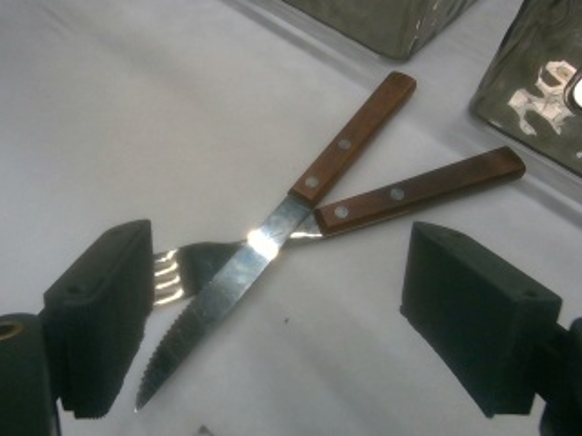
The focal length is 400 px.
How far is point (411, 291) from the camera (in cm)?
9.6
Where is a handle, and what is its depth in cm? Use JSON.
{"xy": [341, 153], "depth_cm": 18.9}
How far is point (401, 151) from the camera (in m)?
0.198
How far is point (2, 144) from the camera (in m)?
0.224
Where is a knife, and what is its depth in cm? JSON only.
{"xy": [222, 291], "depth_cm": 16.5}
